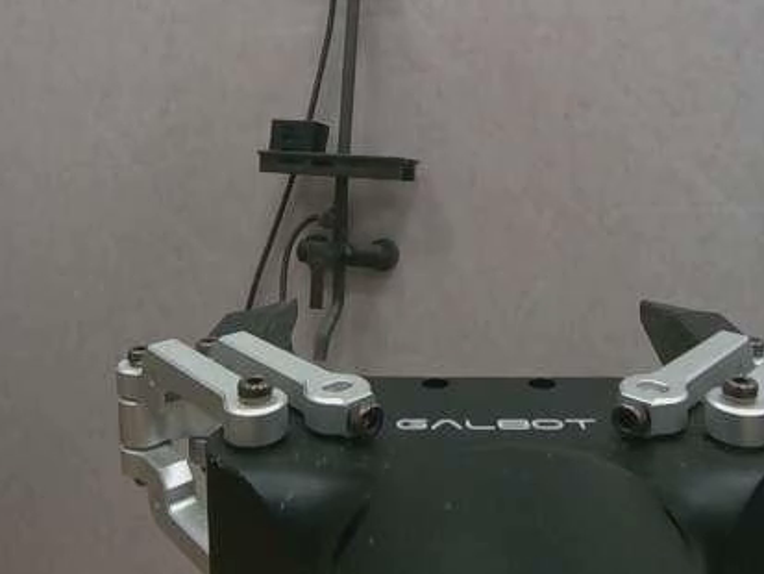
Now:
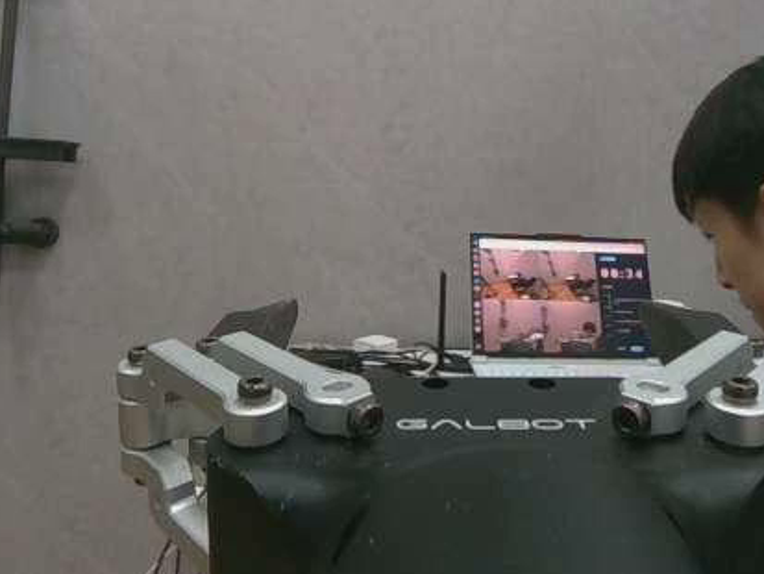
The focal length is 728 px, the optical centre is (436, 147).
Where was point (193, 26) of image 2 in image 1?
[534, 27]
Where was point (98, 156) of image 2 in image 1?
[437, 174]
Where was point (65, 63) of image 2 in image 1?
[403, 77]
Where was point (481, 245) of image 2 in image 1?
out of view
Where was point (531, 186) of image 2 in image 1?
out of view
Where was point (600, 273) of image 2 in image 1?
out of view
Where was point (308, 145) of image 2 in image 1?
[670, 159]
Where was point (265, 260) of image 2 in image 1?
[620, 296]
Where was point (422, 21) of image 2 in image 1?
out of view
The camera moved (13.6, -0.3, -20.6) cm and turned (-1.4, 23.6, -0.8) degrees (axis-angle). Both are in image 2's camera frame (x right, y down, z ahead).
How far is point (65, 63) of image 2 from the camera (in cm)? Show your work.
Same point in image 1: (403, 77)
Lens distortion: small
With the camera's turn undone = (403, 77) rotated by (1.4, -23.6, 0.8) degrees = (79, 47)
Disparity in y = 47 - 63 = -16 px
Pixels from centre = 47 - 147 = -100 px
Depth = (focal length * move down - pixels from centre * move ahead) / disparity = (728 * (-0.3) - (-100) * (-20.6)) / (-16) = (-218.4 - 2060) / (-16) = -2278.4 / (-16) = 142.4 cm
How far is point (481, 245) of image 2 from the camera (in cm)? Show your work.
Same point in image 1: out of view, so can't triangulate
Depth ≈ 134.7 cm
